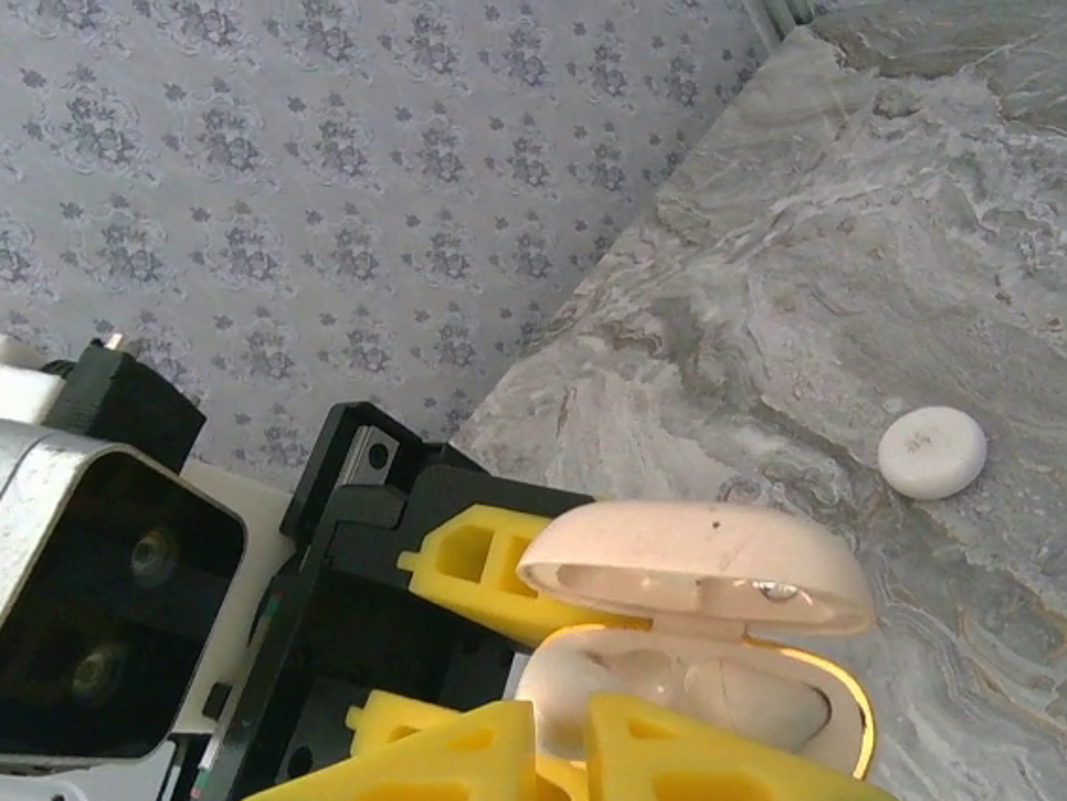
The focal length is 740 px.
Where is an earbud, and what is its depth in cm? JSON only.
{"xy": [773, 711], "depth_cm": 9.8}
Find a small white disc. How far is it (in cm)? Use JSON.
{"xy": [934, 451], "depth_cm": 35.5}
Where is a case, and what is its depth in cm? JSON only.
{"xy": [721, 573], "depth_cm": 9.7}
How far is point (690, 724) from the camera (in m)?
0.08
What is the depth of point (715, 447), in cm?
47.4
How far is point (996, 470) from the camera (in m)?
0.35
